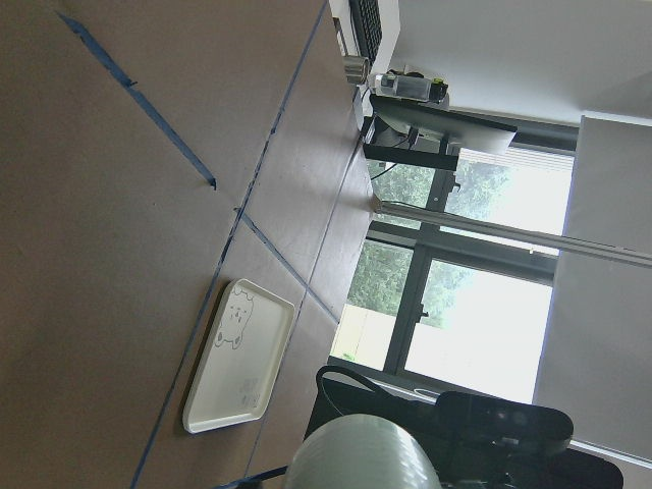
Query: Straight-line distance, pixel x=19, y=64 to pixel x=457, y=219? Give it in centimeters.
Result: Roughly 124.5 centimetres.
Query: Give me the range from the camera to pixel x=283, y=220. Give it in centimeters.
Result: Roughly 81.7 centimetres.
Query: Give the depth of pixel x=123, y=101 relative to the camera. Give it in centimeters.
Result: Roughly 41.2 centimetres.
